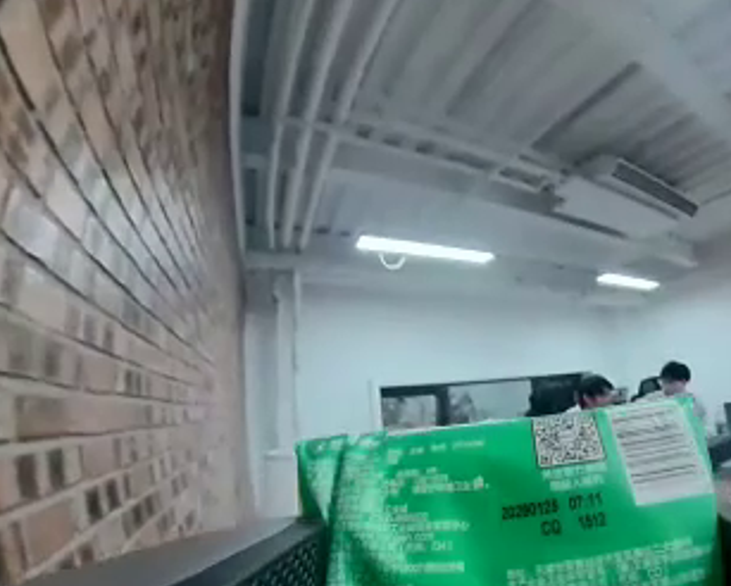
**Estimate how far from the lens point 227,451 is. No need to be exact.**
205 centimeters.

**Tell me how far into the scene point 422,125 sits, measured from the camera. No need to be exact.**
225 centimeters.

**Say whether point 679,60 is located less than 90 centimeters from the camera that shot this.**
No.

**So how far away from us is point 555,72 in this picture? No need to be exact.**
175 centimeters.

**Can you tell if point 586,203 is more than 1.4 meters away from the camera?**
Yes.

